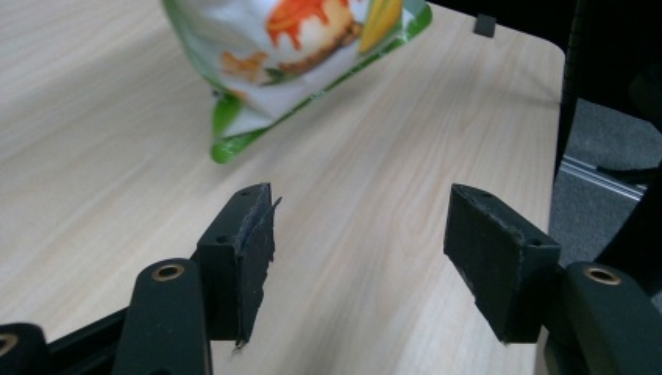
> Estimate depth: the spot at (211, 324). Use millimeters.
around 73 millimeters
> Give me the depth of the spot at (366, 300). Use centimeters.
around 16.1 centimeters
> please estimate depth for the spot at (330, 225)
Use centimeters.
around 18.5 centimeters
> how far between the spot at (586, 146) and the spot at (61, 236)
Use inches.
around 59.9 inches
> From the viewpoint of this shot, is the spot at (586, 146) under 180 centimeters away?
yes
